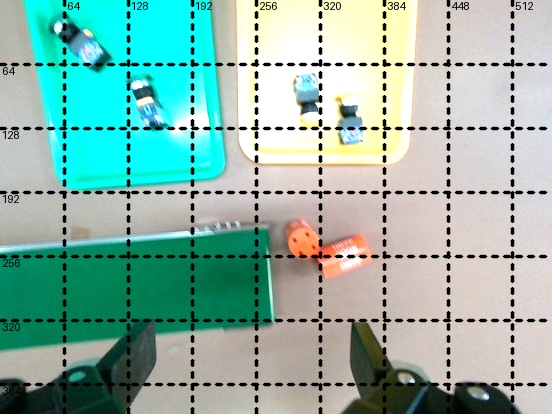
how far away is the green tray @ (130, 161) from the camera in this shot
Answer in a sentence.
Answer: The green tray @ (130, 161) lies at roughly 0.527 m from the camera.
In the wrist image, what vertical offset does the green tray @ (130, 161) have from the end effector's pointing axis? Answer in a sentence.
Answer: In the gripper's frame, the green tray @ (130, 161) sits relative to its pointing line, up or down, at 0.092 m up.
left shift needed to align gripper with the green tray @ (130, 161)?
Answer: Yes
